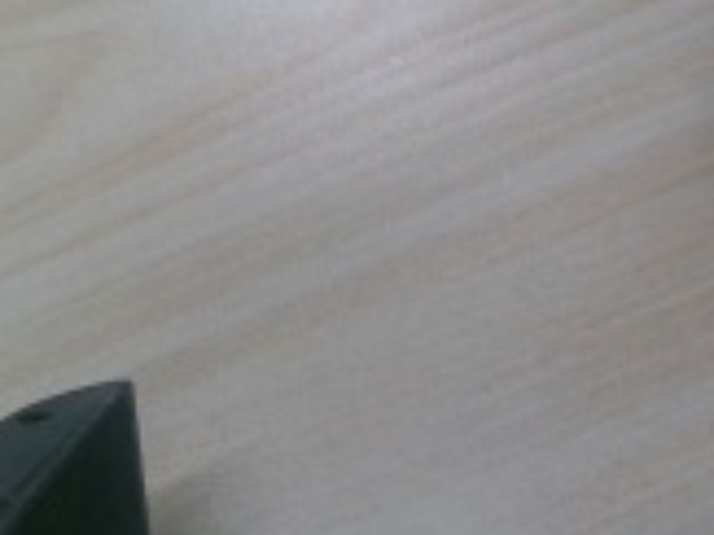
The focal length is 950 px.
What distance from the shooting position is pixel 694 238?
12.5 cm

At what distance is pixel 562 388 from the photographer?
11.4cm

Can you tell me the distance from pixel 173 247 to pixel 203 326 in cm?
1.3

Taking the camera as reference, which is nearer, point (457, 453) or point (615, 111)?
point (457, 453)

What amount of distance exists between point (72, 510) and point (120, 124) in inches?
3.02

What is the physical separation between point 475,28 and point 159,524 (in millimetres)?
88

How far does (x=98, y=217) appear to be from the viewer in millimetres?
133

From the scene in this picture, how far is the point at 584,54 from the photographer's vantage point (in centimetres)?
14.5

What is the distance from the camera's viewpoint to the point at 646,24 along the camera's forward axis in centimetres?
14.8

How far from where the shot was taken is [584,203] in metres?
0.129

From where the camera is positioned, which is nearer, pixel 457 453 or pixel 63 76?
pixel 457 453

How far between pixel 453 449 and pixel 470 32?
0.227 feet

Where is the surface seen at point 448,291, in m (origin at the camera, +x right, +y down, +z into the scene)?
(0.012, 0.003, 0.123)

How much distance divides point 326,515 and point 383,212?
1.70 inches

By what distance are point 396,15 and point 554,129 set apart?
0.106 feet

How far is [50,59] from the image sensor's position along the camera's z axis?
5.90 inches

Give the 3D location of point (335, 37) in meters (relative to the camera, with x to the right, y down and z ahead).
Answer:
(-0.003, -0.035, 0.150)

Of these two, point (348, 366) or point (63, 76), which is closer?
point (348, 366)

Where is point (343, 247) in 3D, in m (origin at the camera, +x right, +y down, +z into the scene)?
(-0.001, -0.002, 0.127)

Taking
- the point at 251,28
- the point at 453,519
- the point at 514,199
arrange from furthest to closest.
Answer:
the point at 251,28 → the point at 514,199 → the point at 453,519

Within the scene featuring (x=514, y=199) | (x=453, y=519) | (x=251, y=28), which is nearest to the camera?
(x=453, y=519)

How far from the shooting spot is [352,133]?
0.138 metres

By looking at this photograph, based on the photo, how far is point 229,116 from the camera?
0.142 meters
